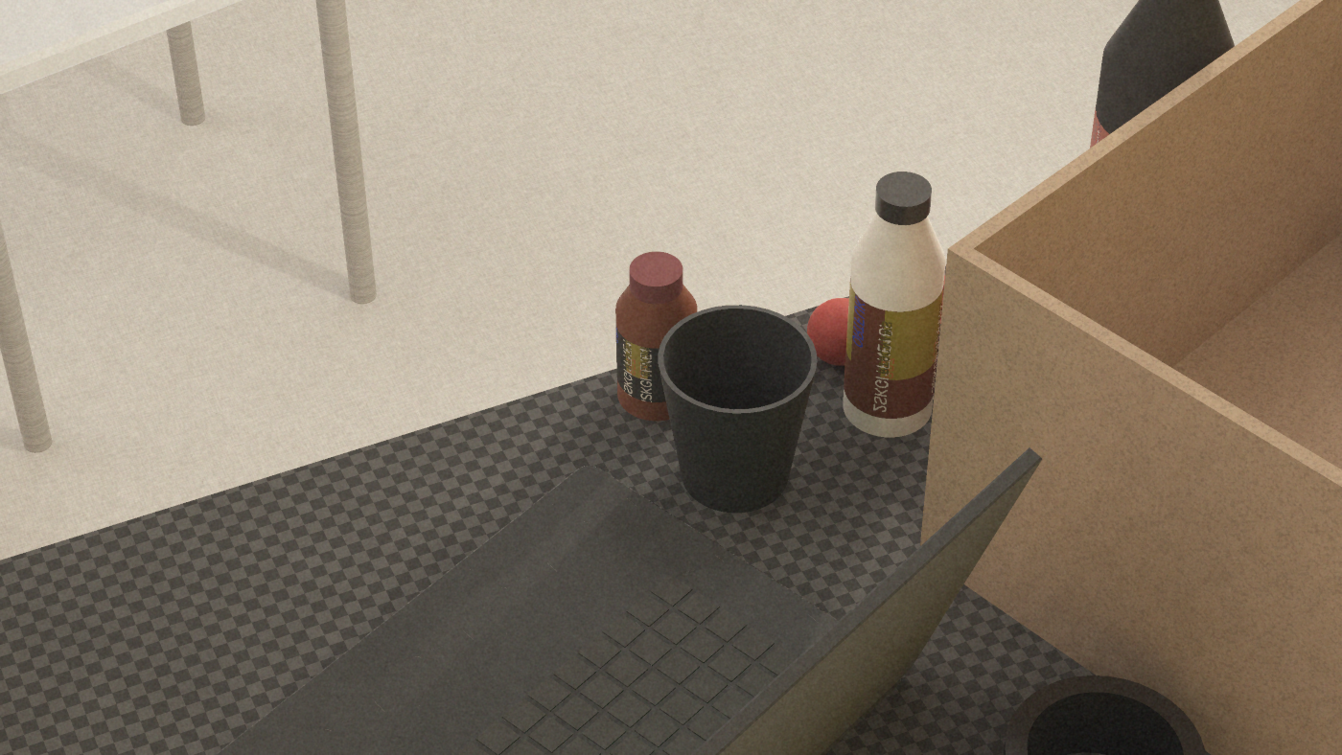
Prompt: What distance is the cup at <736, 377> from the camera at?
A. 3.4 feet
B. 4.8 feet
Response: B

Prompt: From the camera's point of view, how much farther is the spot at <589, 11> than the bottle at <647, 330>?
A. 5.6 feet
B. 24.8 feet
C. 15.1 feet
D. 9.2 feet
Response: A

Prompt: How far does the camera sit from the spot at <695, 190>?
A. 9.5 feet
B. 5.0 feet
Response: A

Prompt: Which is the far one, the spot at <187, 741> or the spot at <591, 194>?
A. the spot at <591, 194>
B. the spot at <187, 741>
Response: A

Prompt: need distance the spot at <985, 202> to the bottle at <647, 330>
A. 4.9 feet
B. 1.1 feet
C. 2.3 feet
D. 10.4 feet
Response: A

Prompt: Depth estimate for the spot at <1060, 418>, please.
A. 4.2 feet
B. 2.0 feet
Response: A

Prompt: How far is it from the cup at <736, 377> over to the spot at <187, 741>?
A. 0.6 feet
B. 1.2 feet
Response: B

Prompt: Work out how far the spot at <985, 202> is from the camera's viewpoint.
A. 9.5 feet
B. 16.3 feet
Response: A

